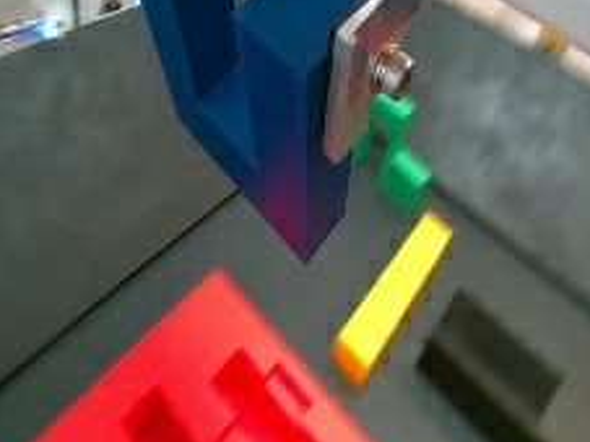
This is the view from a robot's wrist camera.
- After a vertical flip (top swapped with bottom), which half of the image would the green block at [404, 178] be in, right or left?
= right
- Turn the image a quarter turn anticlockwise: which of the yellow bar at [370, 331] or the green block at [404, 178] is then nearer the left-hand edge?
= the green block
